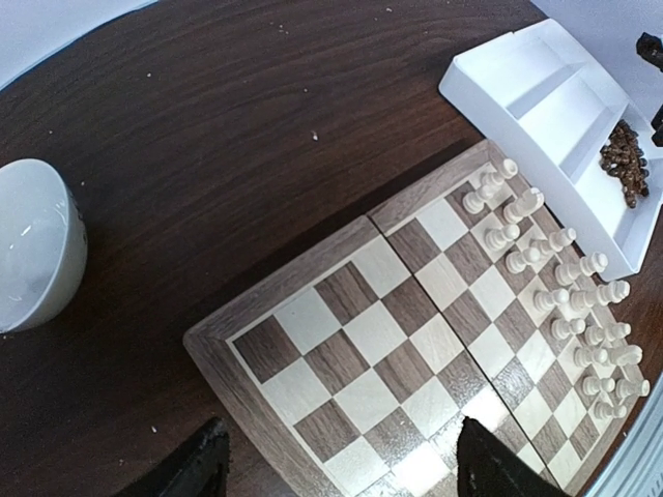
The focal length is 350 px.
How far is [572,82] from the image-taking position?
0.367 metres

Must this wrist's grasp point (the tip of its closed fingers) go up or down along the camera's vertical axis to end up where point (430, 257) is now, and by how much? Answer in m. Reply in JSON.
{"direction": "up", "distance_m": 0.054}

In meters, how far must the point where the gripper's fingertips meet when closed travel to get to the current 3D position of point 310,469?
0.117

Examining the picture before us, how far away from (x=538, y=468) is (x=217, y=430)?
24.1 cm

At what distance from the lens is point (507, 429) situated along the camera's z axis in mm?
205

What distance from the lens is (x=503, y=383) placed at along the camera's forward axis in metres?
0.214

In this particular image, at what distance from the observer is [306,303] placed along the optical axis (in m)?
0.210

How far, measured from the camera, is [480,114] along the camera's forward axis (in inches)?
11.40

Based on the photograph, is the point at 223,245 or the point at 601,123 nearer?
the point at 223,245

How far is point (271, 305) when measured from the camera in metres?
0.206

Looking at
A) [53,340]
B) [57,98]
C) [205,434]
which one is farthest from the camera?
[57,98]

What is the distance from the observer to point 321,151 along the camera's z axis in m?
0.270

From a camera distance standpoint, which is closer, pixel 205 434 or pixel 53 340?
pixel 205 434

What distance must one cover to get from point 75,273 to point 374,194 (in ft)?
0.726

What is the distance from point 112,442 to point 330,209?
9.28 inches

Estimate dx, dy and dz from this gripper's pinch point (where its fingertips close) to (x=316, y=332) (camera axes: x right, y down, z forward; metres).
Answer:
(-0.016, -0.008, 0.113)

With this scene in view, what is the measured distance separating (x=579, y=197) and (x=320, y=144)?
0.235m

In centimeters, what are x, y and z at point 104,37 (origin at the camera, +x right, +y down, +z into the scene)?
(-26.7, -24.9, 27.6)

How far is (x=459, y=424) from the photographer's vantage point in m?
0.202

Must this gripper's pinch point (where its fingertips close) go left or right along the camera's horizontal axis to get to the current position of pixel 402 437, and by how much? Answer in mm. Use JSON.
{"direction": "right", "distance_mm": 37}

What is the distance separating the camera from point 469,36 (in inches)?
13.98

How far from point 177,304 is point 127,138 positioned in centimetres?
15.4

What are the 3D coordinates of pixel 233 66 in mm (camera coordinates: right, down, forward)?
(-100, -179, 283)

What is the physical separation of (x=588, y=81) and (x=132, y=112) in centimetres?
57.1

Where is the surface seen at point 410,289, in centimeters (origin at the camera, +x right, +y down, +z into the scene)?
(4.5, 2.0, 22.2)

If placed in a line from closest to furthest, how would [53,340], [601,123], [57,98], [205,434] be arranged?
[205,434] → [53,340] → [57,98] → [601,123]

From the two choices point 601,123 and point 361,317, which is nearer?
point 361,317
